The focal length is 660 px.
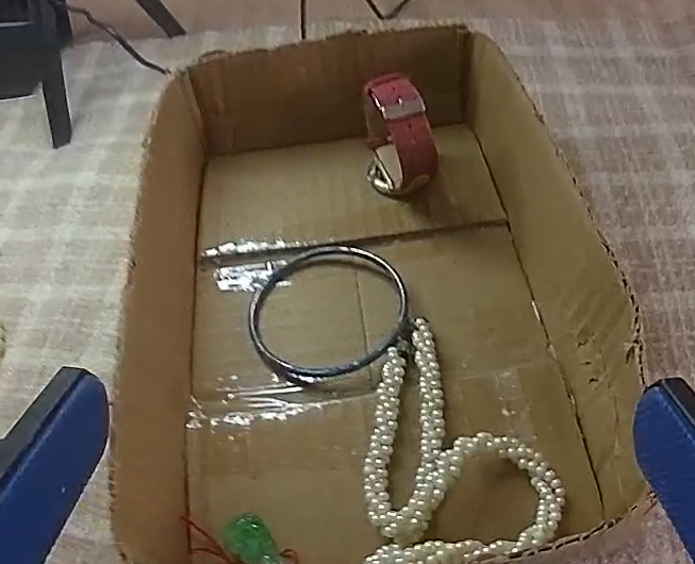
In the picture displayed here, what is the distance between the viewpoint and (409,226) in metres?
0.315

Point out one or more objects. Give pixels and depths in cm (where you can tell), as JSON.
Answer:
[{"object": "cardboard box", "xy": [576, 214], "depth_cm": 24.2}, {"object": "dark metal bangle", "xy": [329, 314]}, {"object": "red-strapped watch", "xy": [400, 135], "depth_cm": 28.5}, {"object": "long pearl necklace", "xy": [446, 468]}]

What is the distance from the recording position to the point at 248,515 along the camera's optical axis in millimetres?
233

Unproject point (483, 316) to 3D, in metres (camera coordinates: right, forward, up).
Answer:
(0.059, 0.282, -0.016)

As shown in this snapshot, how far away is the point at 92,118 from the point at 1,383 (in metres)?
0.198

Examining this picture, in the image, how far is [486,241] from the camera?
30.8 centimetres

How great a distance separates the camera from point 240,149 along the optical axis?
361mm

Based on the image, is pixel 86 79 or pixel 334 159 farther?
pixel 86 79

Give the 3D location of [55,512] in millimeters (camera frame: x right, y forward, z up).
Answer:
(-44, 90, -37)

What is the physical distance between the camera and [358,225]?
0.319 metres

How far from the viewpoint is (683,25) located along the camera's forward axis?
0.394 metres

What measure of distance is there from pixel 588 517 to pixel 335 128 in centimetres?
23.9

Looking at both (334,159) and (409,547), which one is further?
(334,159)

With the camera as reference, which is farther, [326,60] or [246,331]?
[326,60]

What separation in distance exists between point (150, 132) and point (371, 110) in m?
0.111

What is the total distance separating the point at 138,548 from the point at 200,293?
0.141 m

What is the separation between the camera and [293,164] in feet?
1.151

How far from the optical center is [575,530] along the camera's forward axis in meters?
0.218
